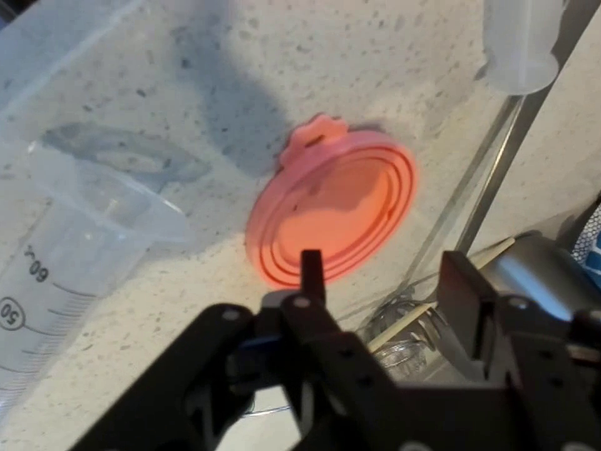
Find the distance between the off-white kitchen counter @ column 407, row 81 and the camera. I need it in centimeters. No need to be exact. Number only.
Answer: 20
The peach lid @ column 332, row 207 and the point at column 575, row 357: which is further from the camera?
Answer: peach lid @ column 332, row 207
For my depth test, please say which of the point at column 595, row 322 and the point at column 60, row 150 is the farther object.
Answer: point at column 60, row 150
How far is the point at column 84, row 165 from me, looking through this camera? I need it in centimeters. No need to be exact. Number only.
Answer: 14
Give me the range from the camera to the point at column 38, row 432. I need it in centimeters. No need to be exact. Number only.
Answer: 22
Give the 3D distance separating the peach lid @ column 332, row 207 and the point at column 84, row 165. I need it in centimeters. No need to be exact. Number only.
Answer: 12
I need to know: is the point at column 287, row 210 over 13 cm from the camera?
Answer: yes
